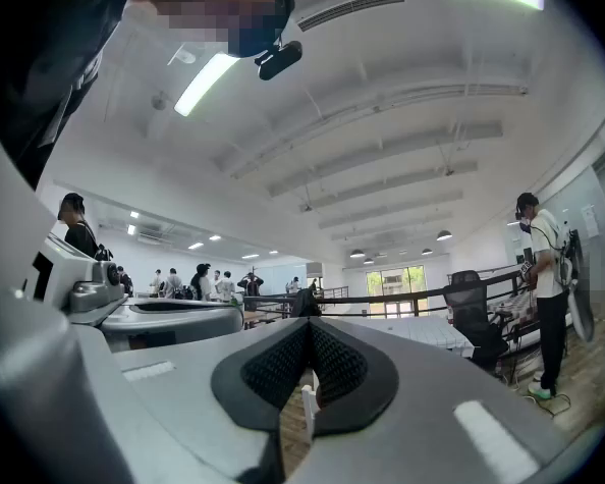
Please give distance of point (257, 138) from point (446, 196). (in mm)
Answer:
Close to 5581 mm.
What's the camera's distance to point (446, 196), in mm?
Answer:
That's 3691 mm.
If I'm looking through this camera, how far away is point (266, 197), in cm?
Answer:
Approximately 374.7 cm.
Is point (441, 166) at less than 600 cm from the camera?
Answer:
yes
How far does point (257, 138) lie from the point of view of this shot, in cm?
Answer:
Looks like 215.5 cm.
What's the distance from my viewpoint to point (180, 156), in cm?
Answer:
Close to 212.3 cm.
